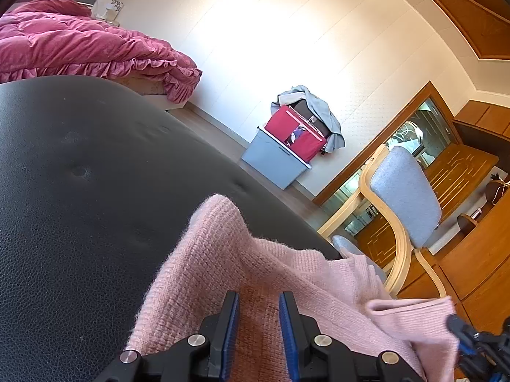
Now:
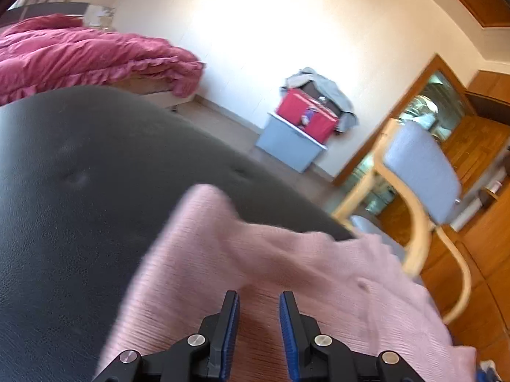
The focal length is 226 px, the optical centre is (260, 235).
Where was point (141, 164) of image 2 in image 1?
[145, 166]
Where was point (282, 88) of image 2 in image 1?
[274, 104]
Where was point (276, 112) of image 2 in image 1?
[265, 127]
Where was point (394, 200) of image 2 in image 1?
[372, 222]
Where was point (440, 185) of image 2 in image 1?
[423, 210]
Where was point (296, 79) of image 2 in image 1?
[289, 97]
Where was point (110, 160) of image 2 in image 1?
[114, 158]
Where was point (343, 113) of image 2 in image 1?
[331, 134]
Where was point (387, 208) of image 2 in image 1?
[364, 229]
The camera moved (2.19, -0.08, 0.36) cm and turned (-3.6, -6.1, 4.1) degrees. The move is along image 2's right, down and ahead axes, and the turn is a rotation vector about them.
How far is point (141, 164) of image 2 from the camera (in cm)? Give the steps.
Match in image 1: (145, 166)
Lens distortion: too large to triangulate
Depth by eye: about 18.8 cm
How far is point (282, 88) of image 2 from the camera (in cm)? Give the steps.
Match in image 1: (274, 104)
Lens distortion: too large to triangulate
Depth by eye: about 172.3 cm
